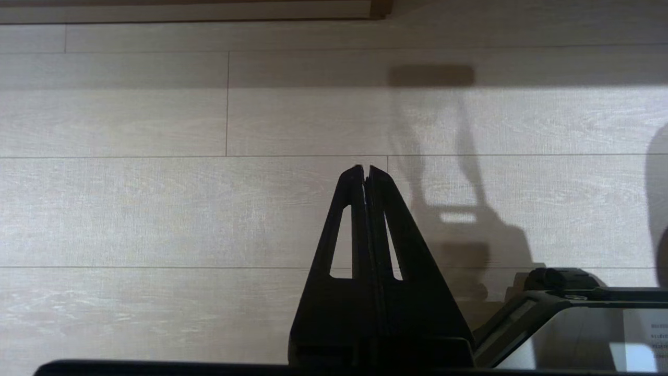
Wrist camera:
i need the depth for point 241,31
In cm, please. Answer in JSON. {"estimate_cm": 62.5}
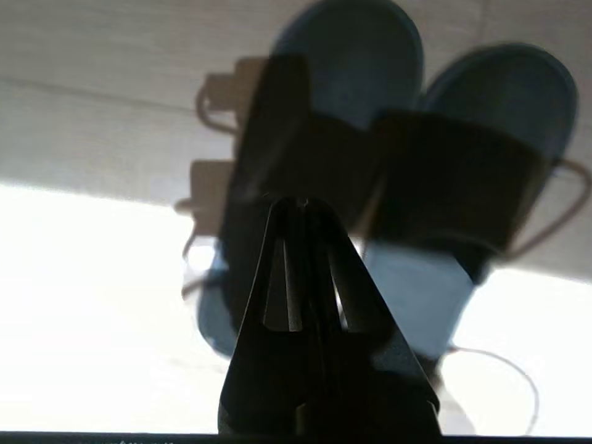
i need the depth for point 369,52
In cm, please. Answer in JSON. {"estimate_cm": 28.5}
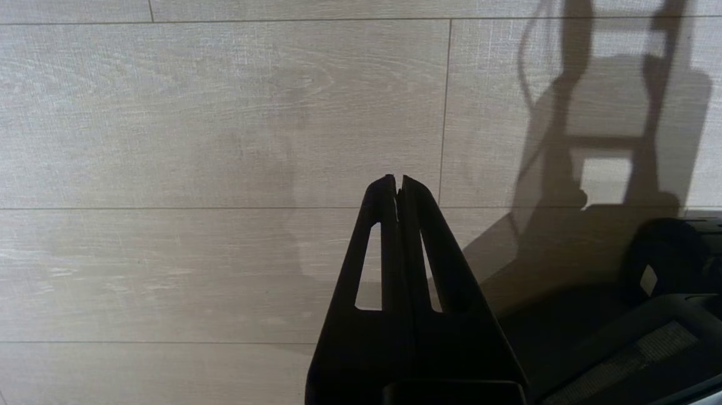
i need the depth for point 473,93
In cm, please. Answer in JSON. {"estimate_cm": 41.4}
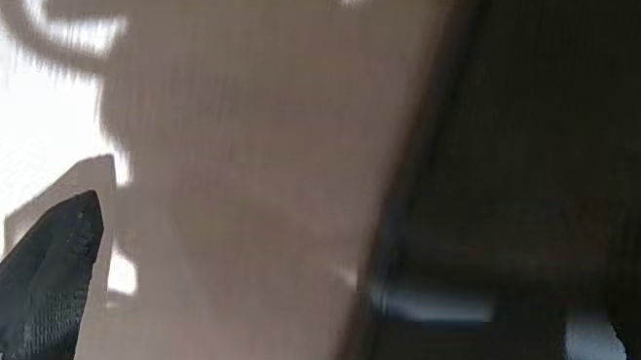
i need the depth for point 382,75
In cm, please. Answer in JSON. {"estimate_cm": 13.7}
